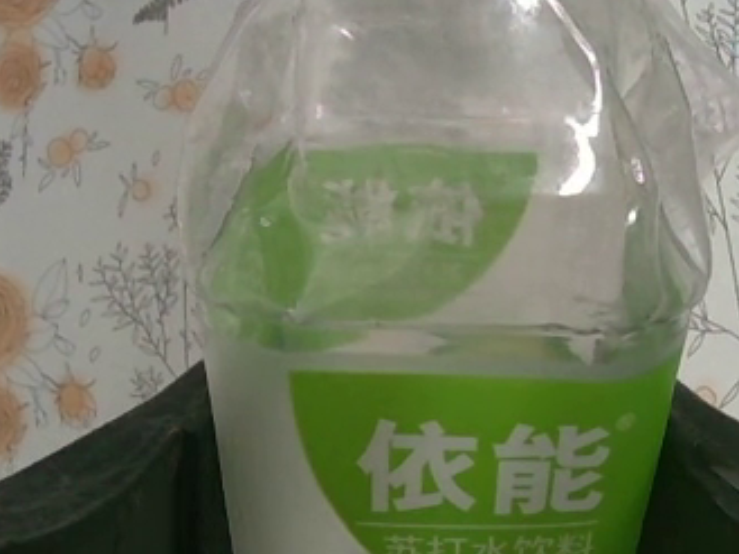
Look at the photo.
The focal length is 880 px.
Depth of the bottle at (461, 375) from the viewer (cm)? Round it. 8
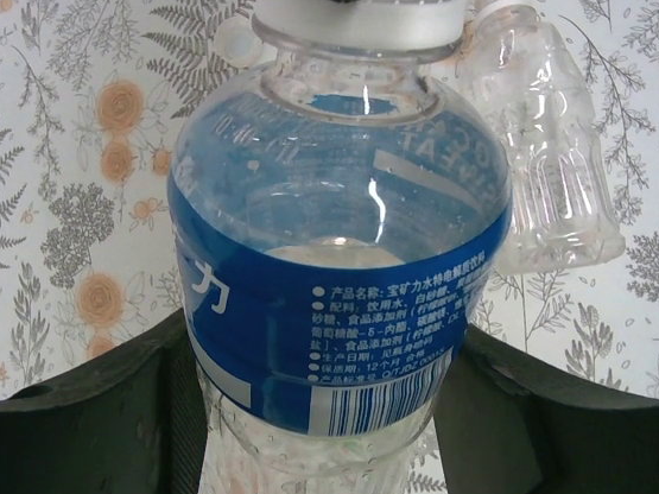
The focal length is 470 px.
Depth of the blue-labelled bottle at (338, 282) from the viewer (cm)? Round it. 7
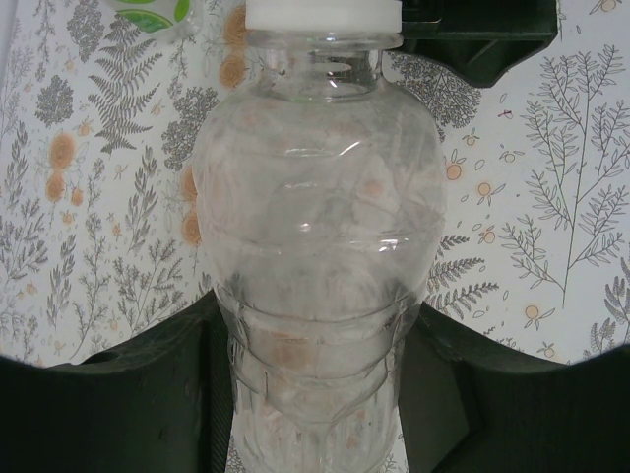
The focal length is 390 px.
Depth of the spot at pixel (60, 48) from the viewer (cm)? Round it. 43
